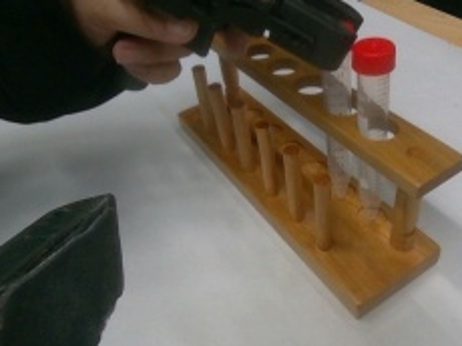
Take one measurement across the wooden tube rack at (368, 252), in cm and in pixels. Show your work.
Real size ≈ 18.5 cm
Edges: (245, 56), (433, 263)
Size in the image = sqrt((433 - 245)^2 + (263 - 56)^2) = 280 px
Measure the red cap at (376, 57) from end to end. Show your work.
Real size ≈ 2.0 cm
Edges: (352, 57), (394, 57)
Size in the image = 394 - 352 = 42 px
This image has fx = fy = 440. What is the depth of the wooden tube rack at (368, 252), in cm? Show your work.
Depth = focal length * real size / size in the image = 440 * 18.5 / 280 = 29.1 cm
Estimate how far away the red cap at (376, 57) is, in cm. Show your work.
Depth = focal length * real size / size in the image = 440 * 2.0 / 42 = 21.0 cm
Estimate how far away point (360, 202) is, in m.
0.29
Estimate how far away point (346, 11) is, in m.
0.23
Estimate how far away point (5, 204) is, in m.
0.34
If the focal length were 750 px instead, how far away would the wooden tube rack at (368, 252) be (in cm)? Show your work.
Depth = focal length * real size / size in the image = 750 * 18.5 / 280 = 49.6 cm
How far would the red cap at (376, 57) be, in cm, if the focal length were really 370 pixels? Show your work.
Depth = focal length * real size / size in the image = 370 * 2.0 / 42 = 17.6 cm
